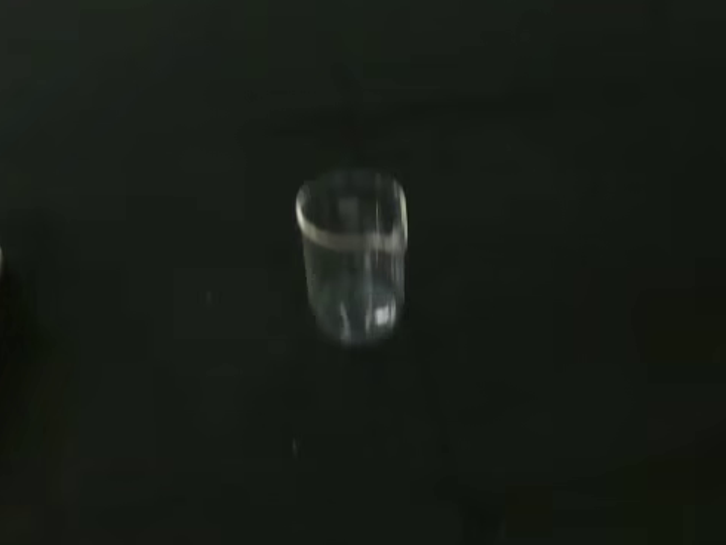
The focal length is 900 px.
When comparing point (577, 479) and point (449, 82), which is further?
point (449, 82)

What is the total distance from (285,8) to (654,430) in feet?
1.79

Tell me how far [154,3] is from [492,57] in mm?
335

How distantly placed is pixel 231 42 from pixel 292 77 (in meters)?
0.08

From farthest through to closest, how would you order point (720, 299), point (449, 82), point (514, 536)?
point (449, 82) > point (720, 299) > point (514, 536)

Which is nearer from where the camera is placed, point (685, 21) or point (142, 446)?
point (142, 446)

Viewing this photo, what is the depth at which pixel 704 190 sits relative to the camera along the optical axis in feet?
2.27

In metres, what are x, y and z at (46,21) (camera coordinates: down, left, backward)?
(-0.240, 0.302, -0.866)

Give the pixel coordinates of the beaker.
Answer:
(353, 258)

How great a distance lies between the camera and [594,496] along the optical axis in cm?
51.6

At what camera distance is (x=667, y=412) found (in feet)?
1.82

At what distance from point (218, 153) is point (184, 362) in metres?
0.21

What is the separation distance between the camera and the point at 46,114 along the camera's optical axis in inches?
30.18

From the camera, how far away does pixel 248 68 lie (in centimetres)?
80.9

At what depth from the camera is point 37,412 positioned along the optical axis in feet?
1.84

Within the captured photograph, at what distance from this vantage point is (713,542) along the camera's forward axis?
498 mm

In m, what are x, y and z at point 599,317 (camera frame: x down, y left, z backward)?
(0.030, -0.158, -0.606)

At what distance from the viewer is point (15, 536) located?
50.4cm
